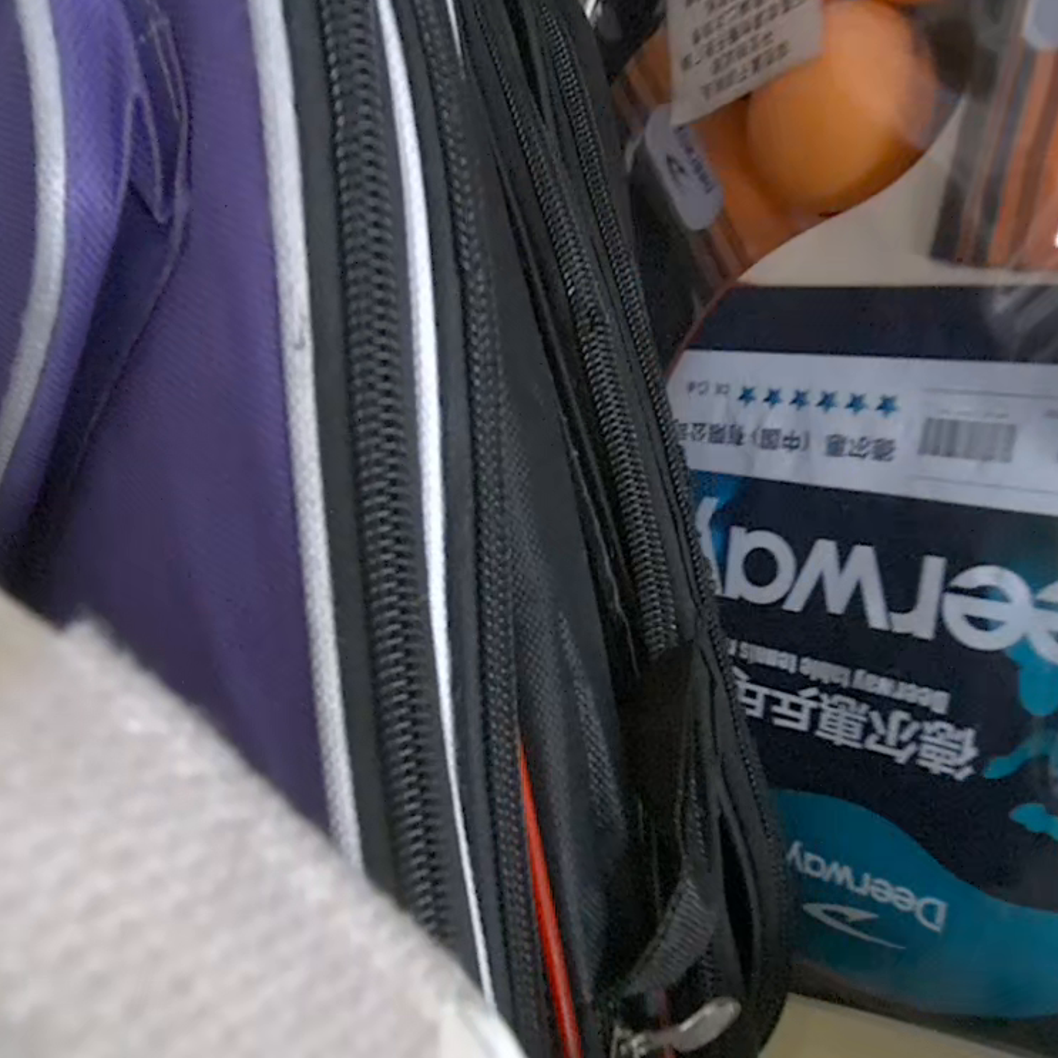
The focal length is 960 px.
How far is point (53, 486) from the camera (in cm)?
15.0
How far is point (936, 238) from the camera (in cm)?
19.3
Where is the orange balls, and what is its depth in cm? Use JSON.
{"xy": [846, 96], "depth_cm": 19.8}
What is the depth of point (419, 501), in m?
0.132
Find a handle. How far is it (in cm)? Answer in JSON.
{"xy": [80, 953], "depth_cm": 5.7}
